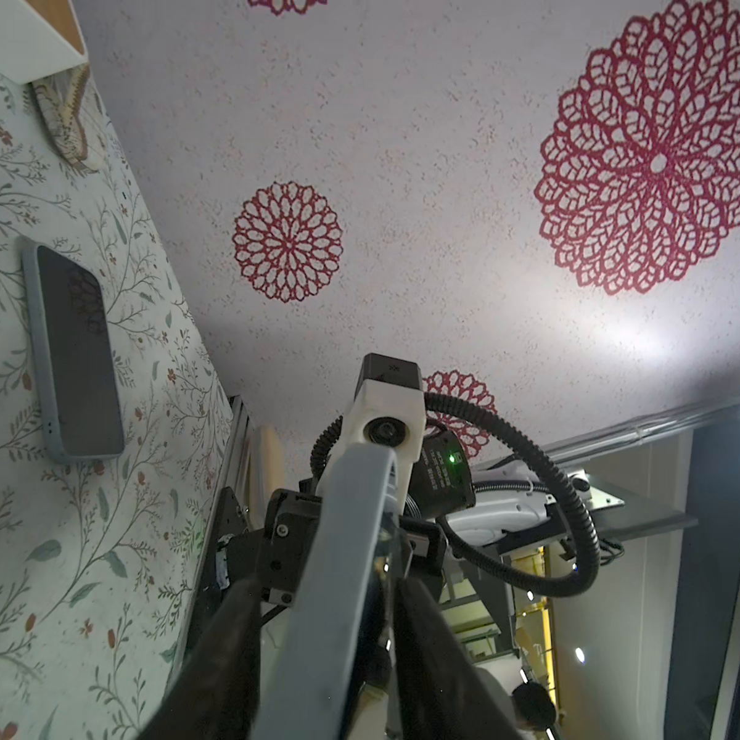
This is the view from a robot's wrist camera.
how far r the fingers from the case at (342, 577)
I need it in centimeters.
The gap is 2.0 centimeters.

